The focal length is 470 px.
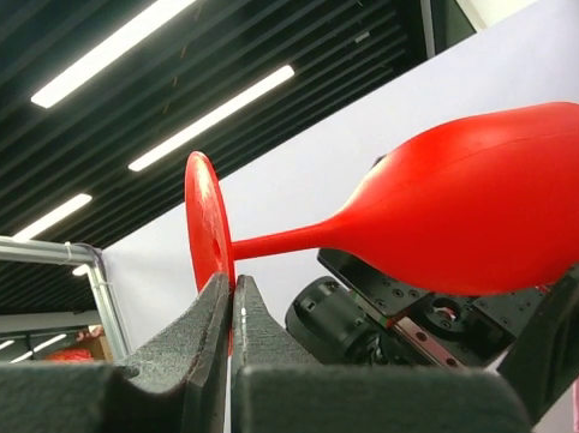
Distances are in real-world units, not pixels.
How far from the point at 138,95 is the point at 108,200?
112.5cm

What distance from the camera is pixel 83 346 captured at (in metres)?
4.408

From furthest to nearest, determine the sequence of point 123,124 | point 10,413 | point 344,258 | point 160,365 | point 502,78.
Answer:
1. point 123,124
2. point 502,78
3. point 344,258
4. point 160,365
5. point 10,413

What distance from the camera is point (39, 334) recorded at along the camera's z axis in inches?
161.76

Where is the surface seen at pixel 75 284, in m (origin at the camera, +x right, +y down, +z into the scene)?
(-1.976, 0.630, 4.143)

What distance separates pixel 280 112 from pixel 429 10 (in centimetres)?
106.9

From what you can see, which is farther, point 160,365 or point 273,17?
point 273,17

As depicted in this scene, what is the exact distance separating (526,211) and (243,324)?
12.2cm

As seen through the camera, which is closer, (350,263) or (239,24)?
(350,263)

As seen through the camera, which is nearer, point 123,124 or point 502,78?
point 502,78

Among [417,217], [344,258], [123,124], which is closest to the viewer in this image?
[417,217]

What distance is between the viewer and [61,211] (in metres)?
3.046

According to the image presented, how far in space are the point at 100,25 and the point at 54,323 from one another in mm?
3291

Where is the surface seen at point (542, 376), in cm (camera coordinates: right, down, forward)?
(10.5, 6.7, 20.1)

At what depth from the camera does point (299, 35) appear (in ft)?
8.130

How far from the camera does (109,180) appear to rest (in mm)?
2971

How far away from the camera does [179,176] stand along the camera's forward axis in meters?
3.308

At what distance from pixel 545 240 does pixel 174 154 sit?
117.55 inches

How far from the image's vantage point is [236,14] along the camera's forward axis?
215.4 cm

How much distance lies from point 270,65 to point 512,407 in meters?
2.706

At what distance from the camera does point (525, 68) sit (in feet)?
2.512

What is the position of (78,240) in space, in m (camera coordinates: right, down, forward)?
(-1.661, 0.189, 3.554)

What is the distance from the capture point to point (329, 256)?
0.281 meters
